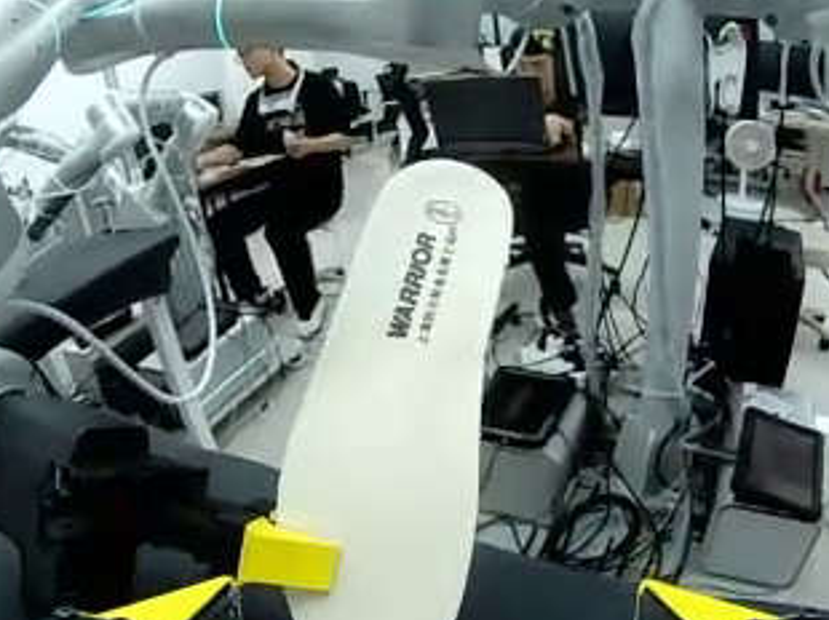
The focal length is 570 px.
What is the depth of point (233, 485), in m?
0.475
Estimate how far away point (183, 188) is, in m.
1.715
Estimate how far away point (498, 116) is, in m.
1.525
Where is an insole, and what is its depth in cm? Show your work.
Pixel: (378, 471)
Opposite edges: (300, 410), (478, 432)
Apparent span = sqrt((478 - 300)^2 + (432 - 410)^2) = 179 px
Actual span ≈ 7.6 cm
Distance = focal length * actual span / apparent span = 570 * 7.6 / 179 = 24.2 cm
